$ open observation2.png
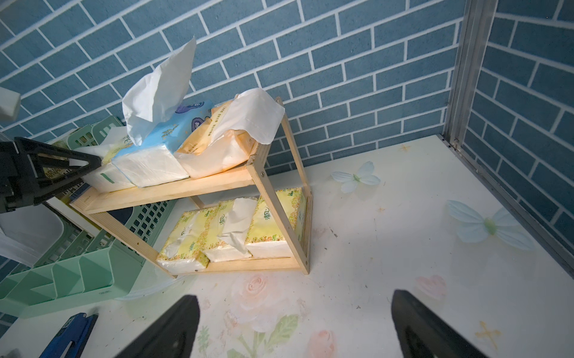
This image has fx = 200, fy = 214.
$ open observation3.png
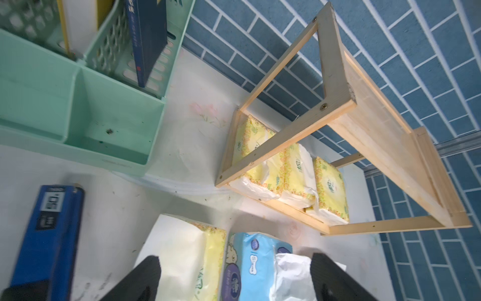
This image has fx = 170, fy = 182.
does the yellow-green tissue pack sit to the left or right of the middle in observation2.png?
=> Left
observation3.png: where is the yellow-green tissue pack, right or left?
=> Right
